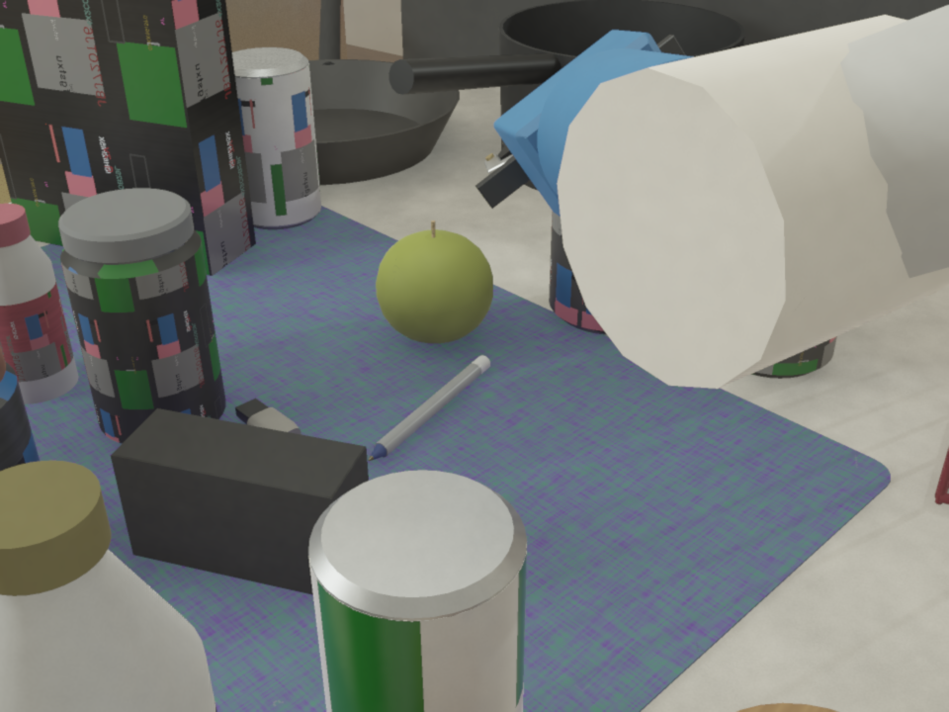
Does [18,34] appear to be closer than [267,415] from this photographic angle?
No

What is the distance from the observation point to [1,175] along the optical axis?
3.374 m

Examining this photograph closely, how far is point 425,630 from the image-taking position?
29.4 centimetres

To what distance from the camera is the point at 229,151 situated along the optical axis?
0.723 metres

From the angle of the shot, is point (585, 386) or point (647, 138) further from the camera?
point (585, 386)

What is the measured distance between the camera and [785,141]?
259mm

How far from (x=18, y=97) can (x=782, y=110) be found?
0.611 m

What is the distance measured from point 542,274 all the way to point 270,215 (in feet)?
0.698

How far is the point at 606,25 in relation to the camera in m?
0.958

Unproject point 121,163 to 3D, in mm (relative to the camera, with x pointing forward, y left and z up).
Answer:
(714, 240, 130)

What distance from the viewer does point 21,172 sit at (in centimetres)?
75.4

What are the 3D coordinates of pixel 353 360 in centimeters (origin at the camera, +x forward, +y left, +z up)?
(63.6, 7.3, -0.3)

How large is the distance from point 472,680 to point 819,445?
31.3 cm

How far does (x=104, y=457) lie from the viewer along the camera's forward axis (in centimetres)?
55.4

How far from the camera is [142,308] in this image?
1.675 ft

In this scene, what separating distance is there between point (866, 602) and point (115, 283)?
1.226 feet

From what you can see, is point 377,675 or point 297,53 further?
point 297,53
